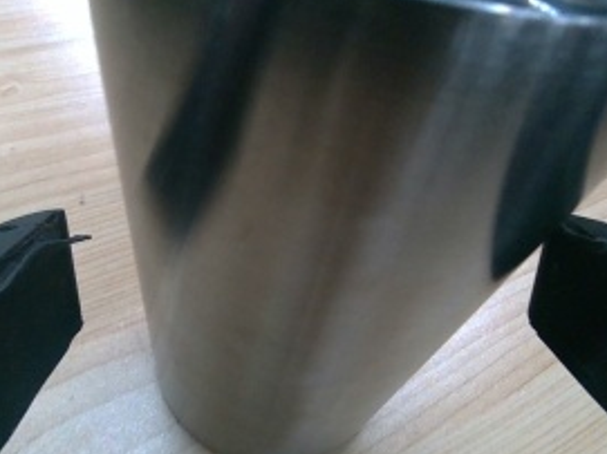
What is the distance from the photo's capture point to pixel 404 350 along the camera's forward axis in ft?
0.326

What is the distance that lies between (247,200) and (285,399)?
64 millimetres

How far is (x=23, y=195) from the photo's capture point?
213mm

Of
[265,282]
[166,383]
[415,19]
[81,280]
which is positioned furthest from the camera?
[81,280]

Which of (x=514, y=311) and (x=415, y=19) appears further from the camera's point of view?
(x=514, y=311)

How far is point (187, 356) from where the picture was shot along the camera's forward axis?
115 millimetres

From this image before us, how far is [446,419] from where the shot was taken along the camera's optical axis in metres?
0.185

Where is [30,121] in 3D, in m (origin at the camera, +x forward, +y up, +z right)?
(0.241, 0.054, -0.141)

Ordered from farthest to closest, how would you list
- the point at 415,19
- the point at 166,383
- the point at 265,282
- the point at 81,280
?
the point at 81,280 > the point at 166,383 > the point at 265,282 > the point at 415,19

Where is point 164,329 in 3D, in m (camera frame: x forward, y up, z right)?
(0.115, -0.025, -0.034)

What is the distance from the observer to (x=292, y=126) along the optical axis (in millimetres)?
55

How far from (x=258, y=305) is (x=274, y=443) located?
0.282ft

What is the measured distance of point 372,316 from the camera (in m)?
0.070

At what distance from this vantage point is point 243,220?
0.227 feet

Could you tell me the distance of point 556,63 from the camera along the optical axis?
4.9cm

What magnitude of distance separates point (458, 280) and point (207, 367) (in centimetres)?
6.2

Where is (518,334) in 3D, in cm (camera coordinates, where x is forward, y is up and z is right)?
(21.3, -4.6, 9.2)

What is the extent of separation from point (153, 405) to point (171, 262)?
0.338 ft

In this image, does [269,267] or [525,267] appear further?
[525,267]

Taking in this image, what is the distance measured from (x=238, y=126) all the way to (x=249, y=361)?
0.059 m

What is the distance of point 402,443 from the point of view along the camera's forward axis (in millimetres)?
176

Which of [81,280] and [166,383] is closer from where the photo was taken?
[166,383]

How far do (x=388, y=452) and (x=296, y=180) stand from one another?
14.5 centimetres
